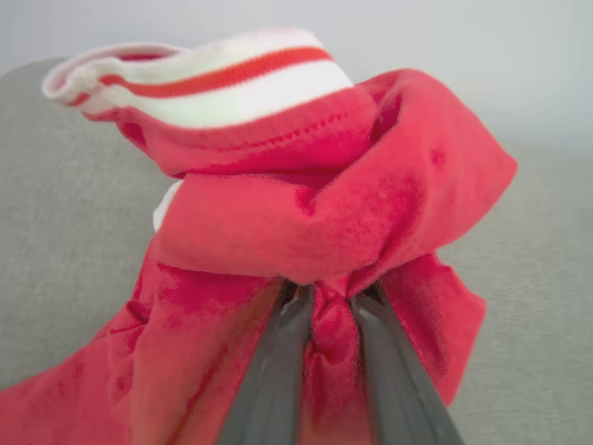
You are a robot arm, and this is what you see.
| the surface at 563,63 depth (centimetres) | 36 |
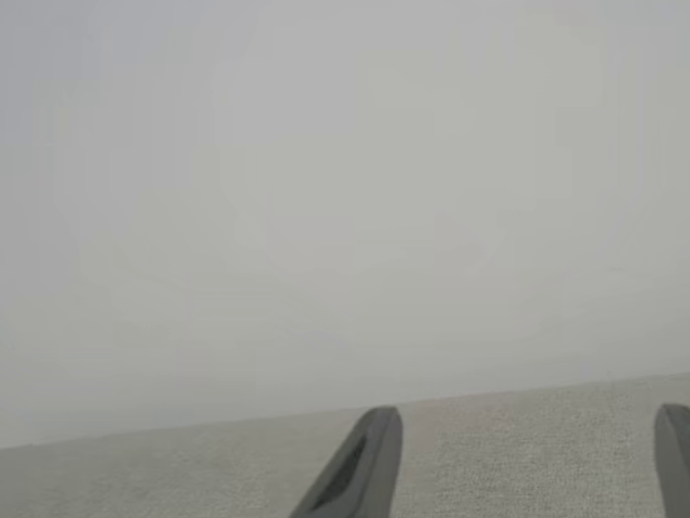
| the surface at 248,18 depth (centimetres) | 53 |
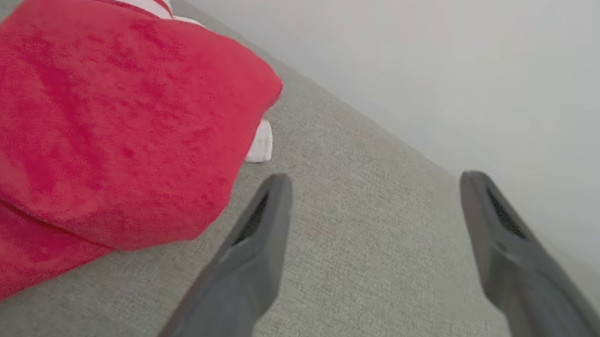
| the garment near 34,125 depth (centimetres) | 19 |
